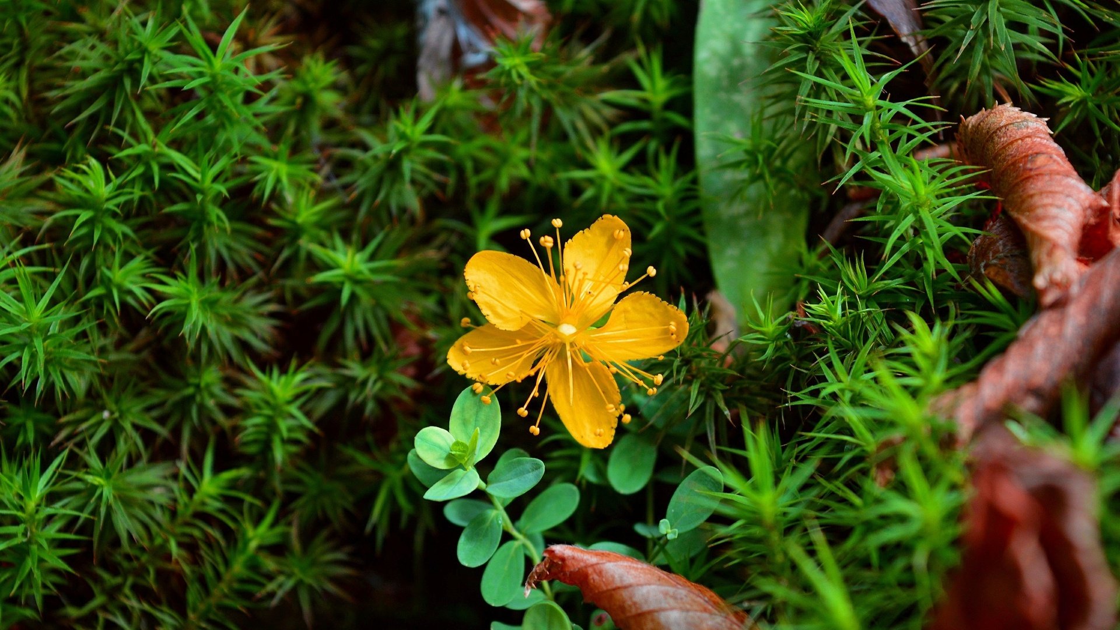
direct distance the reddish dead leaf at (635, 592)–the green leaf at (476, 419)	2.2cm.
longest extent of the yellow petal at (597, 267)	1.2cm.
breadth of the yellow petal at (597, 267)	0.7cm.
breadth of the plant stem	0.1cm.
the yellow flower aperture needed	2.4cm.
